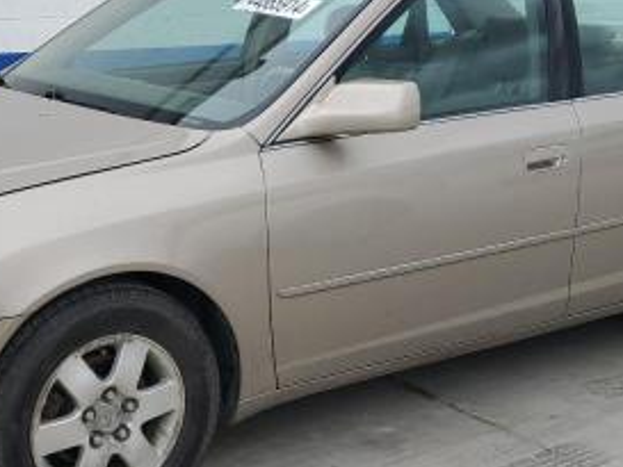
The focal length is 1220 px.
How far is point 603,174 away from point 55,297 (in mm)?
2004

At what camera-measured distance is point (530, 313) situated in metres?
4.09

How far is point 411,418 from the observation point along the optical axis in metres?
4.07

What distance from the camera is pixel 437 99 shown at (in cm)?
380

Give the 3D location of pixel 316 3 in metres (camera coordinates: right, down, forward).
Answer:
(0.01, -0.70, 3.75)

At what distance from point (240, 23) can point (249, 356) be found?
109cm

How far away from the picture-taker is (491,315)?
396 centimetres

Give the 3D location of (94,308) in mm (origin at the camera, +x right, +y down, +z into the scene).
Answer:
(-538, 187, 3004)

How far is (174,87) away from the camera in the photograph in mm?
3636

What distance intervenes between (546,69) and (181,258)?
157cm

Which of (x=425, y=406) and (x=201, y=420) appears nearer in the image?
(x=201, y=420)

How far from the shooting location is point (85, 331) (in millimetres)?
2993

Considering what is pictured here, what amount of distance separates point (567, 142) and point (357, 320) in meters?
0.98

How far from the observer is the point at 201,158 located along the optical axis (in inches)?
128

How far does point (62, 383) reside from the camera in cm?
298

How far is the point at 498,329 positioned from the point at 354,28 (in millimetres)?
1119

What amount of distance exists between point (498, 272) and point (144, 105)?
4.05 ft

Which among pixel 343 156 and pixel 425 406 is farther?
pixel 425 406

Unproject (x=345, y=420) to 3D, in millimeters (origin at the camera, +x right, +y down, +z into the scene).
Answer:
(111, 616, 4035)

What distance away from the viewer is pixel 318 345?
3.52m
